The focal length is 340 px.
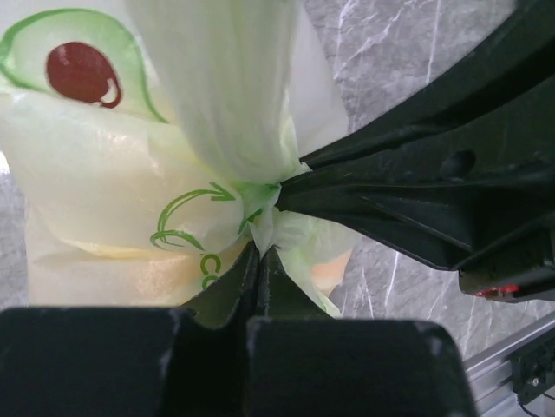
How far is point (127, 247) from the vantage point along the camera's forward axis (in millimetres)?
207

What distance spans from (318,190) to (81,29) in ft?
0.553

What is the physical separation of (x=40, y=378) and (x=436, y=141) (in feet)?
0.314

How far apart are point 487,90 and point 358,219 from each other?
6.8 cm

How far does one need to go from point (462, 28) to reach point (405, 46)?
0.081 metres

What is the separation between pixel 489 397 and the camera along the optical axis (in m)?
0.404

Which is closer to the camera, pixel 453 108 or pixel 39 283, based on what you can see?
pixel 453 108

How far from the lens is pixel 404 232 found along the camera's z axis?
0.450 feet

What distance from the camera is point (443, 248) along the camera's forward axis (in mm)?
133

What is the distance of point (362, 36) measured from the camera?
297 mm

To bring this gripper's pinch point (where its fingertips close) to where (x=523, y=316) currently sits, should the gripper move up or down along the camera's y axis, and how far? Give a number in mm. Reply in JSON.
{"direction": "down", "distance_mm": 115}

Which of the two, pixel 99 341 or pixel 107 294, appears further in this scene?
pixel 107 294

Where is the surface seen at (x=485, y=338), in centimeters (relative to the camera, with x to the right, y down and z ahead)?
(24.6, 15.0, 39.5)

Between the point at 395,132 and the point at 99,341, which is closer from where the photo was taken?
the point at 99,341

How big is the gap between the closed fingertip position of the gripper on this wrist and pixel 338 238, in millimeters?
55

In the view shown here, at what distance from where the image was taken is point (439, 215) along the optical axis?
0.117 m

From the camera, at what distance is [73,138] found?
0.182 metres

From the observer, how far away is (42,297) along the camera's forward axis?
0.682 ft

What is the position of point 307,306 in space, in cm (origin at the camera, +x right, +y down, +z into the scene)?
(0.8, 2.4, 8.5)

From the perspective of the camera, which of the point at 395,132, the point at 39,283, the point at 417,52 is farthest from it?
the point at 417,52

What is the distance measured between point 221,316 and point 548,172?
0.262 feet

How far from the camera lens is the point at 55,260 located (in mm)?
205

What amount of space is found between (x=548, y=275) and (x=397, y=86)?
26.0 cm

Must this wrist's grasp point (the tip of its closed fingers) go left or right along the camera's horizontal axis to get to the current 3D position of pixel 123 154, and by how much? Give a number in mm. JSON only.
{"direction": "left", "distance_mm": 79}

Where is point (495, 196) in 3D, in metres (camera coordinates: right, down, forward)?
(0.067, -0.004, 0.103)

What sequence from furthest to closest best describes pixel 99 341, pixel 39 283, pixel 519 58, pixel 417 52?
1. pixel 417 52
2. pixel 39 283
3. pixel 519 58
4. pixel 99 341

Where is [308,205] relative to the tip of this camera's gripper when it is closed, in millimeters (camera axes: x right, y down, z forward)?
(19, -20, -10)
